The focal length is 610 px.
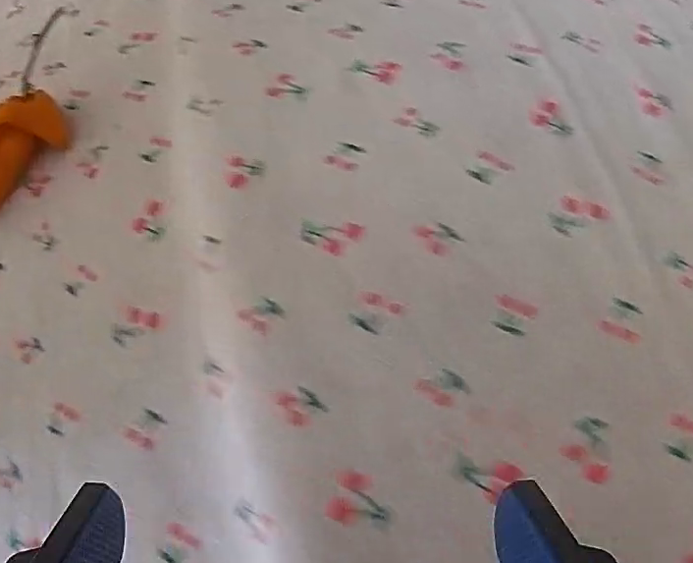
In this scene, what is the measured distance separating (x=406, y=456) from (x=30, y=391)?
0.13m

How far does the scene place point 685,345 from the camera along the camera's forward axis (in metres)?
0.16

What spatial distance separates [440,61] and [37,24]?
22.4 cm

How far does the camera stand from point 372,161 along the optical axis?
198mm

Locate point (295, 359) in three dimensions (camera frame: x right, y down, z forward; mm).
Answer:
(-14, 22, 169)

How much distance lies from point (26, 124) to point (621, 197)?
22.8cm

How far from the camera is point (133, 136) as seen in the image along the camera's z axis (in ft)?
0.76

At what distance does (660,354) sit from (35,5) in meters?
0.35

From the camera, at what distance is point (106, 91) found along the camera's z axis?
0.25 meters

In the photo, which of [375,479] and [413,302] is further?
[413,302]

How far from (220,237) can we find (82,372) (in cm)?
6.6

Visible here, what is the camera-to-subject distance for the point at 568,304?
0.17 m

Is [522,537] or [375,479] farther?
[375,479]

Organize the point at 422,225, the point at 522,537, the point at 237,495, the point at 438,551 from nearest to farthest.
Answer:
the point at 522,537 < the point at 438,551 < the point at 237,495 < the point at 422,225

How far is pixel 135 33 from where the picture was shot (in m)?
0.26

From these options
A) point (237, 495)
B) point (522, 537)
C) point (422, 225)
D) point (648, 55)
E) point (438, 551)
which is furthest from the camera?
point (648, 55)

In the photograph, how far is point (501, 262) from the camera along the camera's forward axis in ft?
0.58

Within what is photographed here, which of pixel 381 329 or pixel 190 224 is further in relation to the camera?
pixel 190 224

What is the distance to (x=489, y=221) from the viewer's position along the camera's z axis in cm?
18.3

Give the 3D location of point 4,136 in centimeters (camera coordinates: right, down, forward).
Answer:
(-14.0, -6.3, 21.7)

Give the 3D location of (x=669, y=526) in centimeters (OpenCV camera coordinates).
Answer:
(8.7, 6.2, 13.4)

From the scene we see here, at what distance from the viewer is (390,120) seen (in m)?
0.21

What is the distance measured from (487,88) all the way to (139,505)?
7.24 inches
